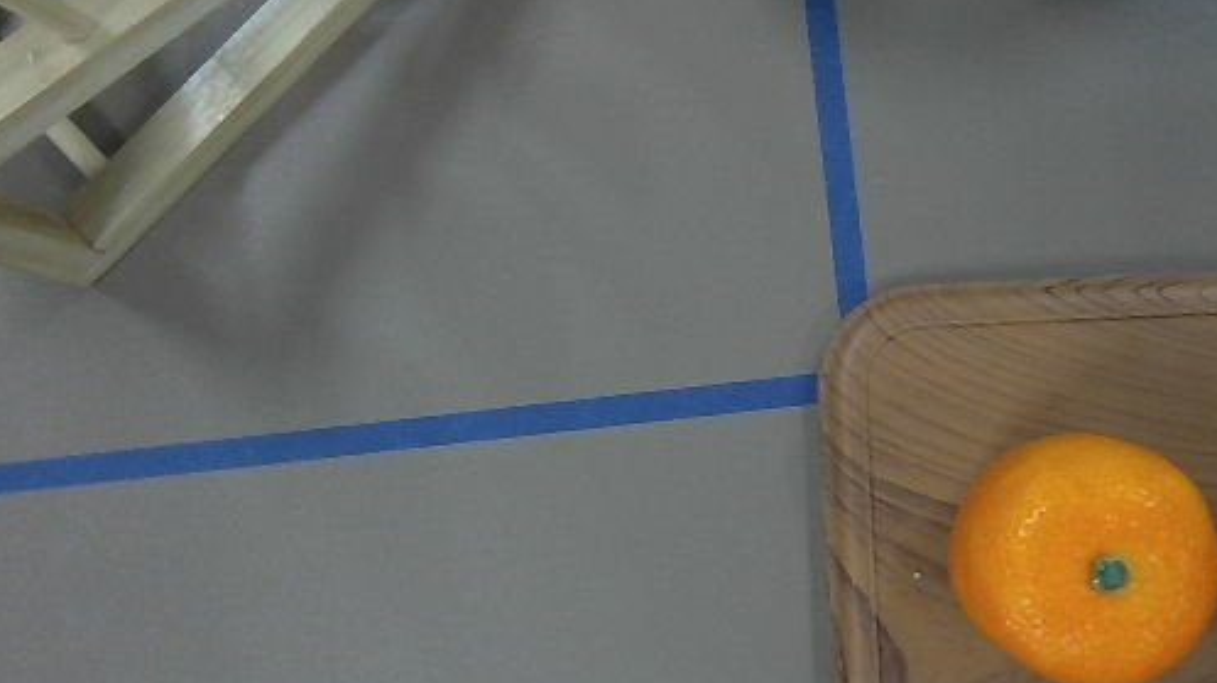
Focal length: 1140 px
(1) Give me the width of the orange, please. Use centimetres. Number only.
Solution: 7.0
